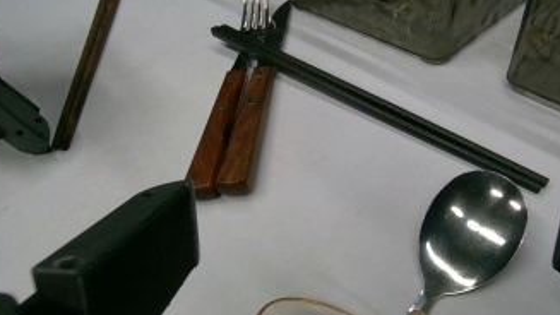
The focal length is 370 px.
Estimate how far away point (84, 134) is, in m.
0.23
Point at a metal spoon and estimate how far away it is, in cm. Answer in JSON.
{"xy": [475, 221], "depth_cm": 14.2}
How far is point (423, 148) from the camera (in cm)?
18.7
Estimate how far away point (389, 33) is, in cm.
24.1
